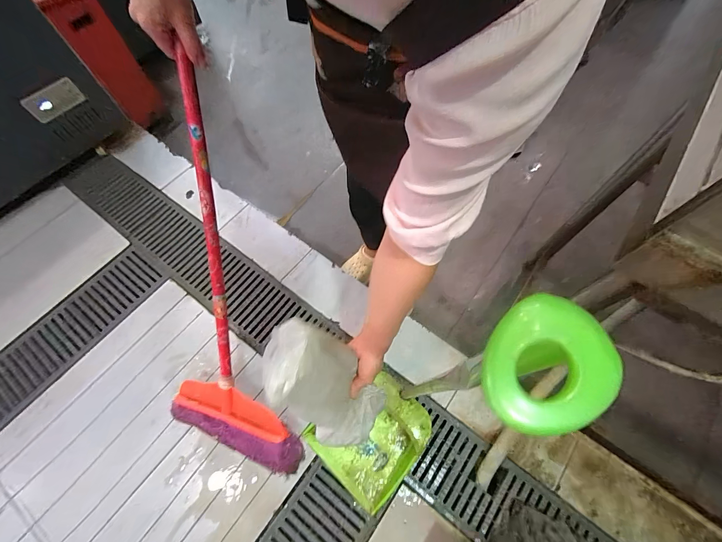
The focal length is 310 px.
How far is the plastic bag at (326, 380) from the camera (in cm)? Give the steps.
Opposite edges: (266, 343), (374, 423)
Real size: about 22.6 cm
Size in pixels = sqrt((374 - 266)^2 + (423 - 343)^2) = 134 px
Distance from the camera = focal length * real size / size in pixels = 310 * 22.6 / 134 = 52.3 cm
